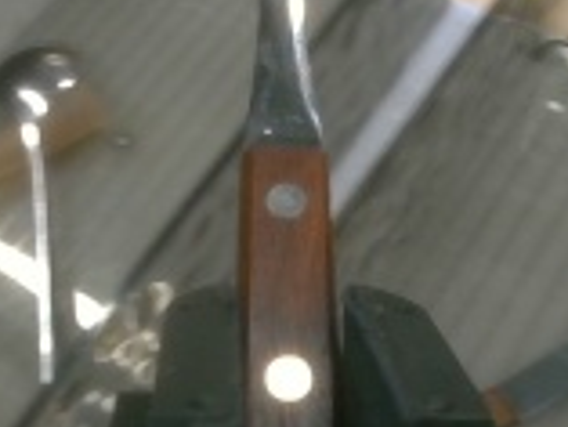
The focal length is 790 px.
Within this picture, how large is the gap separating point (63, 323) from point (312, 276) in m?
0.192

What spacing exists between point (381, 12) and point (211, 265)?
10.0 cm

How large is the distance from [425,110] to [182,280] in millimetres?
78

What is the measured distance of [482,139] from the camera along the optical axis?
294mm

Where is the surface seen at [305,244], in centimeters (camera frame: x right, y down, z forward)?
(0.2, 0.4, 9.2)

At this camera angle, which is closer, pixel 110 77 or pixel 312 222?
pixel 312 222

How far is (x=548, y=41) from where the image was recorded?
0.317m

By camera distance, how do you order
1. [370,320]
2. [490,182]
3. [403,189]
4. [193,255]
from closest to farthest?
[370,320], [193,255], [403,189], [490,182]

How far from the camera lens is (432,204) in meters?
0.276

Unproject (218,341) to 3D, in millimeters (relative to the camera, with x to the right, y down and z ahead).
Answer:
(-7, 14, 85)

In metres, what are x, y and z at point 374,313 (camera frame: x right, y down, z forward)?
(0.010, 0.011, 0.090)

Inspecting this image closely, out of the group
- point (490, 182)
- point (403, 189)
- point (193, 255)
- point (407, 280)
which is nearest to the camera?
point (193, 255)

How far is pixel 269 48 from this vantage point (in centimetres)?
10.9

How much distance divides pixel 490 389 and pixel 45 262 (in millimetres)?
157

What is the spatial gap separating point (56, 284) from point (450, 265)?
13.7 cm

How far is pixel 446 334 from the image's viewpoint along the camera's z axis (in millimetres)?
259

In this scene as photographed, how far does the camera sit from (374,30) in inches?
10.40

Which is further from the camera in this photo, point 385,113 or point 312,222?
point 385,113

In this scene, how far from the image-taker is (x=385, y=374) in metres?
0.077

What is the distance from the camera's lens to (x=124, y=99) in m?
0.315

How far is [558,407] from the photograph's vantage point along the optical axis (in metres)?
0.245

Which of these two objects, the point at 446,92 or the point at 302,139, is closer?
the point at 302,139

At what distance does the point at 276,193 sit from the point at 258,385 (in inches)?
0.93
